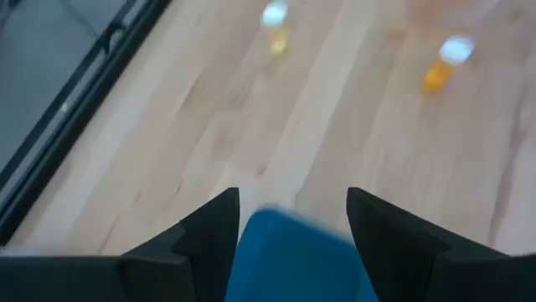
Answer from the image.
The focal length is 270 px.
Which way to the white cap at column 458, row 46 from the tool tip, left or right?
To center on the white cap at column 458, row 46, the arm must translate right.
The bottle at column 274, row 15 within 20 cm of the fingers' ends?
no
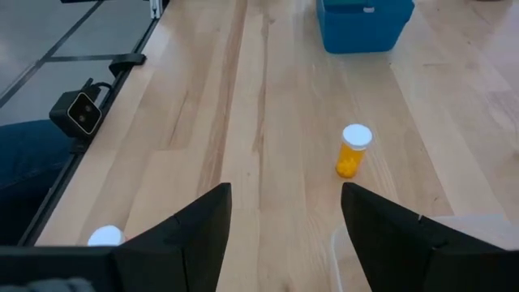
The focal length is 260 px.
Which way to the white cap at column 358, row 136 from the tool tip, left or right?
To center on the white cap at column 358, row 136, the arm must translate right.
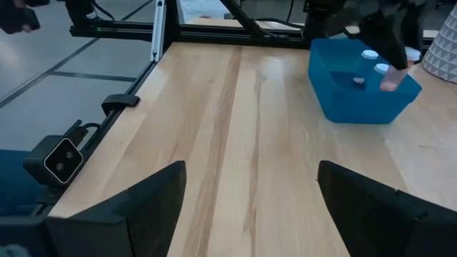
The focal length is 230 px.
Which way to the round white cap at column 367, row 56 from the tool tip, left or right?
To center on the round white cap at column 367, row 56, the arm must translate right.
